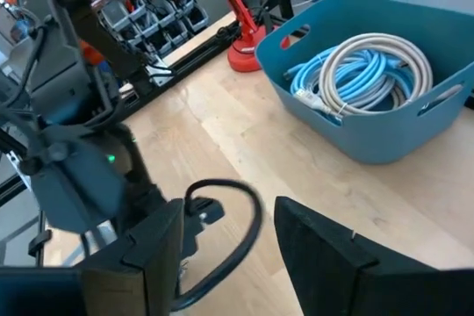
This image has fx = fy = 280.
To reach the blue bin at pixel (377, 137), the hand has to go right.
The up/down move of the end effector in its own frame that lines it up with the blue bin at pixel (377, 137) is 3.4 cm down.
